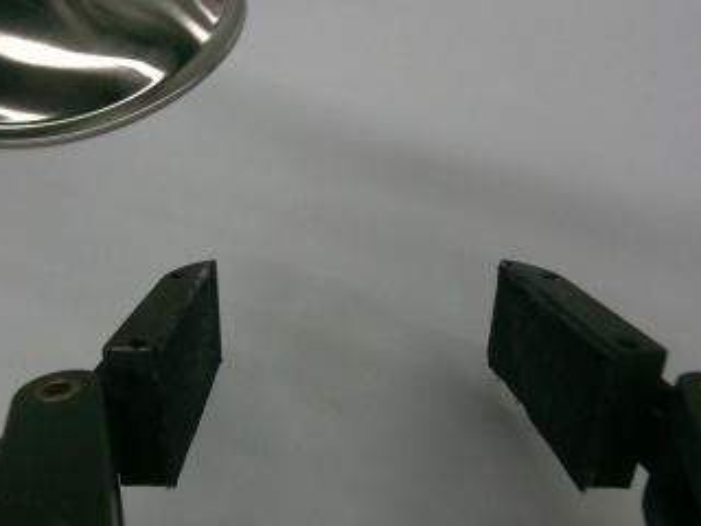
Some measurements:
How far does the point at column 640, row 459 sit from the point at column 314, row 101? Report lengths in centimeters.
14.0 cm

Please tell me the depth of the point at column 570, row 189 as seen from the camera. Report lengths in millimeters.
145 mm

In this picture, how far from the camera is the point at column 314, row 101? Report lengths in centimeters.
16.7 cm

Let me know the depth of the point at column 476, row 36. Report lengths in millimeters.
185 mm

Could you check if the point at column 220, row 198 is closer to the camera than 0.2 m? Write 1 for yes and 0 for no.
1

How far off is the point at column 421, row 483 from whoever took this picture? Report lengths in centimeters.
10.2 cm

